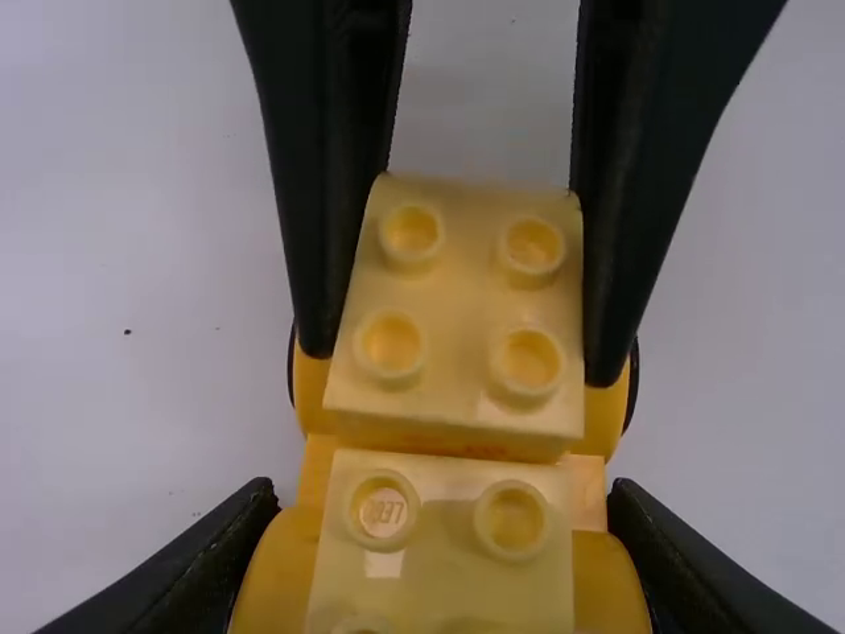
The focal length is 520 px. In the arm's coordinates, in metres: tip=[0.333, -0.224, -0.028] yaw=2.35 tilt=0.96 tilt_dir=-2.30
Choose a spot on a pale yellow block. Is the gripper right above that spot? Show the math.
Pale yellow block: at (429, 548)
Going straight down, the gripper lands at: (436, 509)
Offset right in the picture ≈ 0.002 m
Offset up in the picture ≈ -0.009 m
Picture right, in the arm's axes = (cos(yaw), sin(yaw)) = (cos(2.35), sin(2.35)) = (-0.703, 0.711)
Picture up, in the arm's axes = (-sin(yaw), cos(yaw)) = (-0.711, -0.703)
Move = offset right × picture right + offset up × picture up = 0.002 × (-0.703, 0.711) + (-0.009) × (-0.711, -0.703) = (0.005, 0.008) m
Target = tip + move = (0.333, -0.224) + (0.005, 0.008) = (0.338, -0.216) m
Distance to move = √(0.005² + 0.008²) = 0.009 m
Lined up (within 0.02 m)? 0.009 < 0.02, so yes
